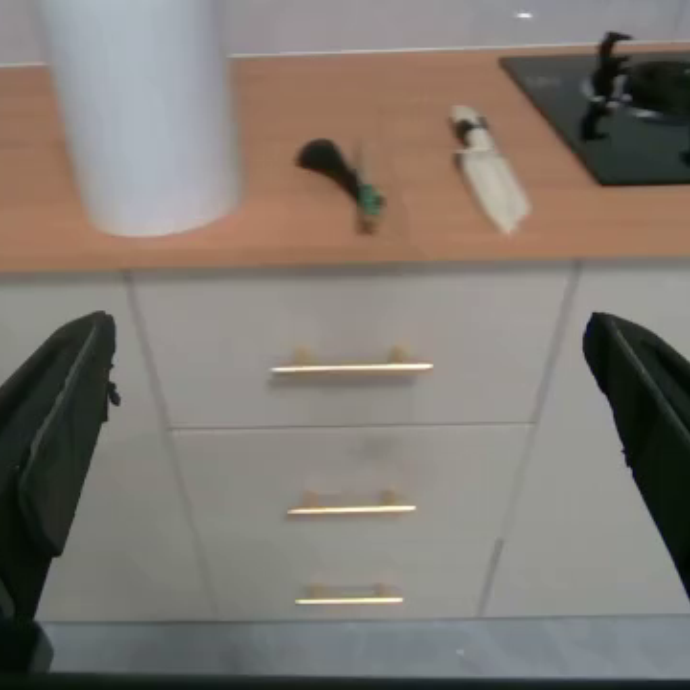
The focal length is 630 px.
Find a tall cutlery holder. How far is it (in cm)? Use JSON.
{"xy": [138, 115], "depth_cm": 45.3}
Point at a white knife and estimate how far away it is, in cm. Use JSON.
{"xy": [487, 173], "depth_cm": 56.9}
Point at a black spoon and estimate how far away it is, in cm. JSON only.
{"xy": [340, 173], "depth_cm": 57.3}
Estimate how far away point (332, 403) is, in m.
0.631
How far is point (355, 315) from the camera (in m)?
0.559
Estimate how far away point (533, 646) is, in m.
0.950
